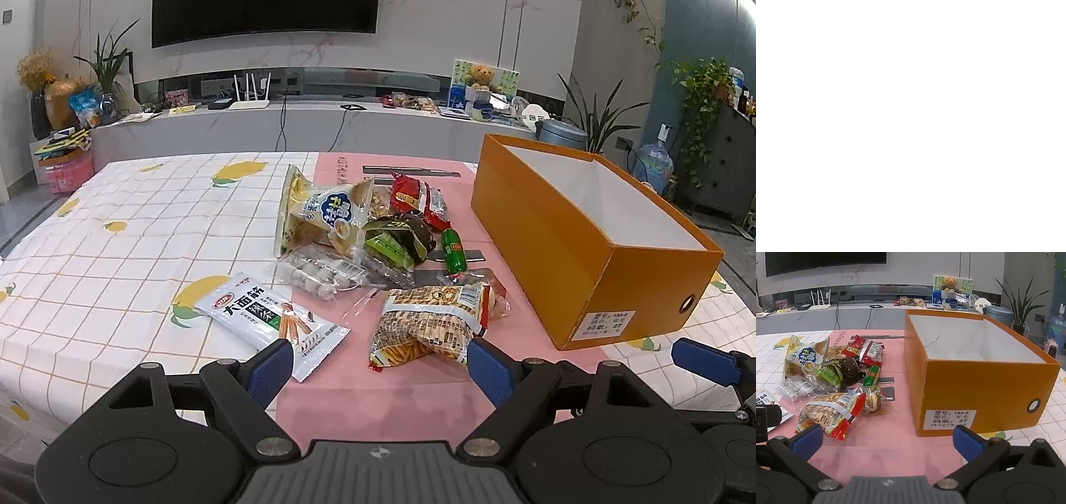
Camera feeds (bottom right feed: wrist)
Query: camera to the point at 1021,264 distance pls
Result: 1623 mm from the camera.
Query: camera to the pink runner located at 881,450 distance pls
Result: 232 mm from the camera.
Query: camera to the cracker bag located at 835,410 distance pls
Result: 230 mm from the camera.
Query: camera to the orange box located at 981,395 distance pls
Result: 221 mm from the camera.
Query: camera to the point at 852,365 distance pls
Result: 352 mm from the camera.
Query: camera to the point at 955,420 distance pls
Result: 235 mm from the camera.
